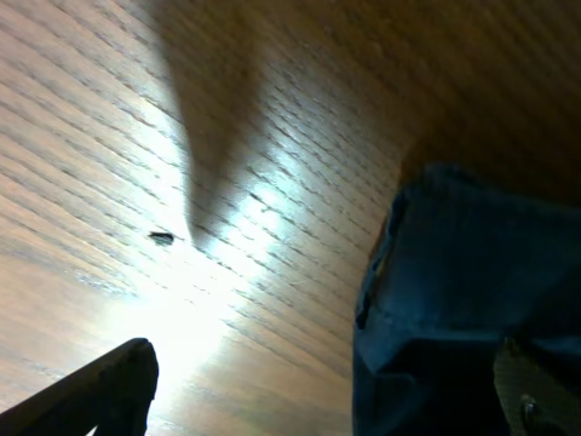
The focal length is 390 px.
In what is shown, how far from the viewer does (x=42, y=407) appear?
0.064 metres

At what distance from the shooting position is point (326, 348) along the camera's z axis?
0.441ft

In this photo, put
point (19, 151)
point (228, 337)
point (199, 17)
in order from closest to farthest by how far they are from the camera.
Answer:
1. point (199, 17)
2. point (19, 151)
3. point (228, 337)

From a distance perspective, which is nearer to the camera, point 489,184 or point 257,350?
point 489,184

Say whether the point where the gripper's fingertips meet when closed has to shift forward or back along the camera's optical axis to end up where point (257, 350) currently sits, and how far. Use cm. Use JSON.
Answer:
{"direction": "forward", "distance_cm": 4.4}

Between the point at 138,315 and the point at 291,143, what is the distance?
82 mm

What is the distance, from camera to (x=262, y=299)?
123mm

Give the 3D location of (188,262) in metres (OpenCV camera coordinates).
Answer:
(-0.029, 0.013, 0.118)

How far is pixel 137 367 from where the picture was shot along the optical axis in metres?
0.089

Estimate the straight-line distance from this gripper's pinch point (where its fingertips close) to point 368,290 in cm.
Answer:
2.7

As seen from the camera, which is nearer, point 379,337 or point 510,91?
point 510,91

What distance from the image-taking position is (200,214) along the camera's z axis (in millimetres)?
107

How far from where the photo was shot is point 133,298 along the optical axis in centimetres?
12.9

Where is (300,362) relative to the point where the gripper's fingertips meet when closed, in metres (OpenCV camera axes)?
(-0.004, 0.018, 0.045)

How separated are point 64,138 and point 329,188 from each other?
0.064m

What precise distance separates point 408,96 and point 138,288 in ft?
0.319

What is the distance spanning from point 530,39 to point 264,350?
0.390 ft

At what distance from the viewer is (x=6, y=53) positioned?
8.8 centimetres

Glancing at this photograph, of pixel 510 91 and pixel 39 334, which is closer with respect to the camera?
pixel 510 91

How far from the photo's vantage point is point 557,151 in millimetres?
85

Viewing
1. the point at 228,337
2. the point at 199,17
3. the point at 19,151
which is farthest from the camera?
the point at 228,337

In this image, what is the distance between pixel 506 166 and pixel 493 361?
52mm

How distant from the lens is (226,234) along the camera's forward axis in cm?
11.0

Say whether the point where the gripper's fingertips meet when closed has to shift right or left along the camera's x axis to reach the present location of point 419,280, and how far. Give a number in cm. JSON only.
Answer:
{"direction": "right", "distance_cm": 2.5}

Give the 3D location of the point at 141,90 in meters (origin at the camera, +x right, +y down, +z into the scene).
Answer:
(-0.032, -0.028, 0.089)

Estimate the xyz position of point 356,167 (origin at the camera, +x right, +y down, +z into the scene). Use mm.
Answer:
(16, -12, 93)
